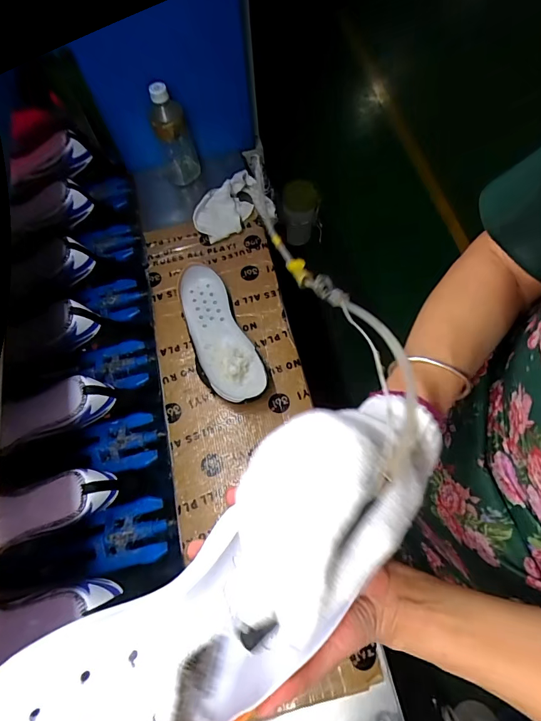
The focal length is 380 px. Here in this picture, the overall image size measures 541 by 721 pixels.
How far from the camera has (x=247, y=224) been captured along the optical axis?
0.738 meters

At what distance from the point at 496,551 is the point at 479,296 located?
213mm

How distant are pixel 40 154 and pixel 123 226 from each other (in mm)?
189

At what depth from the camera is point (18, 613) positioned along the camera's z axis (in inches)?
18.52

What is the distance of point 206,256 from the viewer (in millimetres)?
714

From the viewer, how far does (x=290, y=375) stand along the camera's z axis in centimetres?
63.1

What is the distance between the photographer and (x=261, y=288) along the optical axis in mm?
689

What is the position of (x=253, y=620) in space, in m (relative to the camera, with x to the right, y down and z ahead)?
(-0.008, 0.127, 0.187)

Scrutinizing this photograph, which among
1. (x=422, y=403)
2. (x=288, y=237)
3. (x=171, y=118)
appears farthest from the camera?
(x=288, y=237)

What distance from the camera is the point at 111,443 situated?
0.622m

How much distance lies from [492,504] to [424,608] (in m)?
0.104

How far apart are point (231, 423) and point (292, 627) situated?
1.409 feet

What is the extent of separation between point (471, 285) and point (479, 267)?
1.8 centimetres

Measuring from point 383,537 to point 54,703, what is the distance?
0.565 ft

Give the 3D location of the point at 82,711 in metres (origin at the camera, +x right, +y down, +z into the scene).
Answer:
(-0.089, 0.166, 0.182)

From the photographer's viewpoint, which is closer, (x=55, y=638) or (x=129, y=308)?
(x=55, y=638)

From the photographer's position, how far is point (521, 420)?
25.8 cm

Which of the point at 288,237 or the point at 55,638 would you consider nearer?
the point at 55,638

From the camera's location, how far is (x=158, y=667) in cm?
20.2

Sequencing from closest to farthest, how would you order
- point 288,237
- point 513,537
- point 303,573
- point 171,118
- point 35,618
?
point 303,573
point 513,537
point 35,618
point 171,118
point 288,237

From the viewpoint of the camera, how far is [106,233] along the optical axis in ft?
2.460

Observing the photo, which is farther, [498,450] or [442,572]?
[442,572]

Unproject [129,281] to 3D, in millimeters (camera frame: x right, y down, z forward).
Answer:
(-269, -151, 738)
